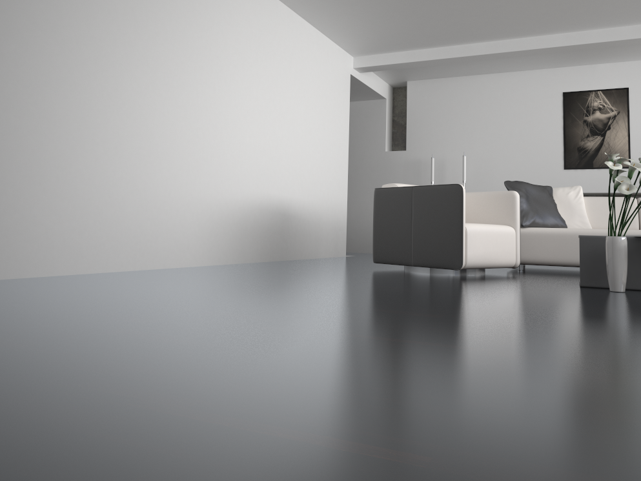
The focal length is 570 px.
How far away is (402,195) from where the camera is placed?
4436 mm

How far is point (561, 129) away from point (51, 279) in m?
6.36

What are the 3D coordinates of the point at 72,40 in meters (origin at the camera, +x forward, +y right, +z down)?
(3.16, -1.43, -1.15)

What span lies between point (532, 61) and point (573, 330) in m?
5.98

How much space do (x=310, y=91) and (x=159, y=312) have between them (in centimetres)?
439

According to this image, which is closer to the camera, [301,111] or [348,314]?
[348,314]

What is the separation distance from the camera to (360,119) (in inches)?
329

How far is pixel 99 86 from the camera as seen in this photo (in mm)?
3358

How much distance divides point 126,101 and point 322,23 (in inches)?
116

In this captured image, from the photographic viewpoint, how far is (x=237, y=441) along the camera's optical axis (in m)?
0.81

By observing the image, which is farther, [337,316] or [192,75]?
[192,75]

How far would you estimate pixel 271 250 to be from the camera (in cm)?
532

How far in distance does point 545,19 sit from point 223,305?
4.95m

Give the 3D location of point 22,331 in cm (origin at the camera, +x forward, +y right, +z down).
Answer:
(155, -79, 24)

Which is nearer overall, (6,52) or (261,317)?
(261,317)

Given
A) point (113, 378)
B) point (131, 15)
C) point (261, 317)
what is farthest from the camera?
point (131, 15)

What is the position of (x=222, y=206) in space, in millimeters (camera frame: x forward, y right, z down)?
(4580, -791, -277)

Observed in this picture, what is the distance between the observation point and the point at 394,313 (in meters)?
2.11

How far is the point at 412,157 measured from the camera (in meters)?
8.02

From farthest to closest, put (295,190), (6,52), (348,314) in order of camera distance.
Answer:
(295,190) → (6,52) → (348,314)

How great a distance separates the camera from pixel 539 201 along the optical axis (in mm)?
5273

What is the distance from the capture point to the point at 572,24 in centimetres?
568

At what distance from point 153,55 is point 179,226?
3.98 ft
